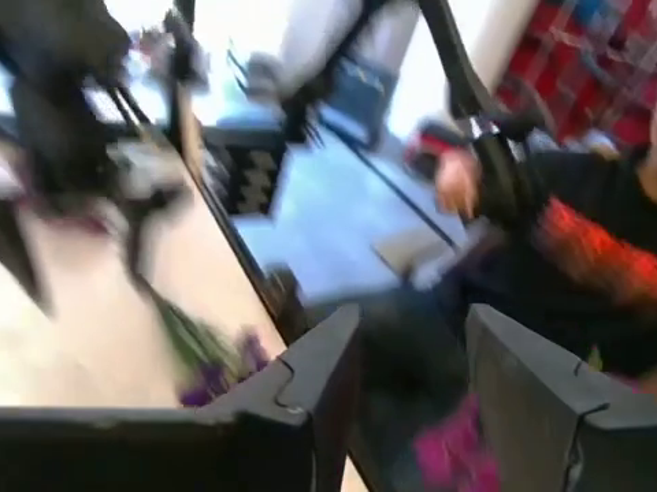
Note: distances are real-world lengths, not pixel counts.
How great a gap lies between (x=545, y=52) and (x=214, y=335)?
3.120 metres

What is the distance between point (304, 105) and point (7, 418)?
0.964m

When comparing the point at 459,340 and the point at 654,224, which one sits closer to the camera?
the point at 654,224

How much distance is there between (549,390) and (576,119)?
132.51 inches

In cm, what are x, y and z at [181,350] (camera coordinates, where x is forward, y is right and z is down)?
(50.4, -16.0, 11.5)

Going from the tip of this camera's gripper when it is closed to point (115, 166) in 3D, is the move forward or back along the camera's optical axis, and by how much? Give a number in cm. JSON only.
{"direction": "forward", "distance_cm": 27.3}

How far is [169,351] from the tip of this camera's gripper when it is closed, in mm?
446

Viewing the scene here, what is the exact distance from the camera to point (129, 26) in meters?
0.356

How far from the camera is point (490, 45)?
298.6 centimetres

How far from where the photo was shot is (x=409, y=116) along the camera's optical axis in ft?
10.982

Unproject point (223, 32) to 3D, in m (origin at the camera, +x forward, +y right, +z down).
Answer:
(3.244, -0.737, -1.526)

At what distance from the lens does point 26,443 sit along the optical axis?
0.038 m

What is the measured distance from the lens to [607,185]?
0.648m

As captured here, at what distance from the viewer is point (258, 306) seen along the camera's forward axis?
584mm

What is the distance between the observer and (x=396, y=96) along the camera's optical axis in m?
3.345

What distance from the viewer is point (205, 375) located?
487mm

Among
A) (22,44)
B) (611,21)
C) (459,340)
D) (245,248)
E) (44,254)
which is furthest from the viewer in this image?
(611,21)

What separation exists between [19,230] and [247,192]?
0.671 m

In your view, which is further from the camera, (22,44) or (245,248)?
(245,248)

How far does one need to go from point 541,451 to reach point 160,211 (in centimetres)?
39.1

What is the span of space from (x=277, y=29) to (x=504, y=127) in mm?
3228

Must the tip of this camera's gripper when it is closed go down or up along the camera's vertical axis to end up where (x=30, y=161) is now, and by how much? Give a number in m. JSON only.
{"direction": "up", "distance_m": 0.084}

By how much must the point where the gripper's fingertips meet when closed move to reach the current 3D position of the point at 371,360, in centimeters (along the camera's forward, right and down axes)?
(71.4, 6.0, 19.3)

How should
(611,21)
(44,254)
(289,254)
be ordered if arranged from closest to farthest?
1. (44,254)
2. (289,254)
3. (611,21)

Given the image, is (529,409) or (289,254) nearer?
(529,409)

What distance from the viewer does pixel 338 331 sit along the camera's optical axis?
87 mm

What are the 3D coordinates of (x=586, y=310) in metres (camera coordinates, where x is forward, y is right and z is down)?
(0.655, 0.405, 0.102)
